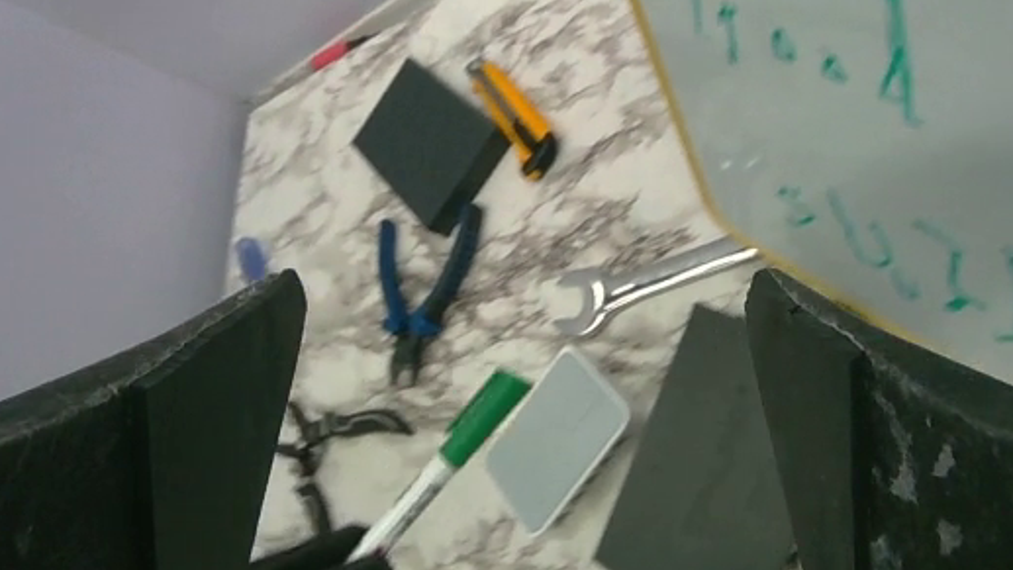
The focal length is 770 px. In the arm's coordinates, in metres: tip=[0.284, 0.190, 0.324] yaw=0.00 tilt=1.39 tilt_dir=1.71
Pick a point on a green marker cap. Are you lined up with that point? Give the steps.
Green marker cap: at (504, 390)
Where the gripper would land if lowered vertically: (943, 458)
Error right in the picture ≈ -0.097 m
Error up in the picture ≈ 0.012 m
Picture right, in the arm's axes = (cos(yaw), sin(yaw)) = (cos(0.00), sin(0.00)) = (1.000, 0.000)
Picture up, in the arm's axes = (-sin(yaw), cos(yaw)) = (0.000, 1.000)
Move = error right × picture right + error up × picture up = -0.097 × (1.000, 0.000) + 0.012 × (0.000, 1.000) = (-0.097, 0.012) m
Target = tip + move = (0.284, 0.190) + (-0.097, 0.012) = (0.187, 0.202) m
Distance to move = √((-0.097)² + 0.012²) = 0.098 m
Lined up (within 0.02 m)? 0.098 ≥ 0.02, so no
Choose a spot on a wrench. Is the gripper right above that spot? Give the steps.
Wrench: at (606, 292)
Where the gripper would land if lowered vertically: (943, 458)
Error right in the picture ≈ -0.182 m
Error up in the picture ≈ 0.122 m
Picture right, in the arm's axes = (cos(yaw), sin(yaw)) = (cos(0.00), sin(0.00)) = (1.000, 0.000)
Picture up, in the arm's axes = (-sin(yaw), cos(yaw)) = (0.000, 1.000)
Move = error right × picture right + error up × picture up = -0.182 × (1.000, 0.000) + 0.122 × (0.000, 1.000) = (-0.182, 0.122) m
Target = tip + move = (0.284, 0.190) + (-0.182, 0.122) = (0.102, 0.312) m
Distance to move = √((-0.182)² + 0.122²) = 0.219 m
Lined up (within 0.02 m)? 0.219 ≥ 0.02, so no
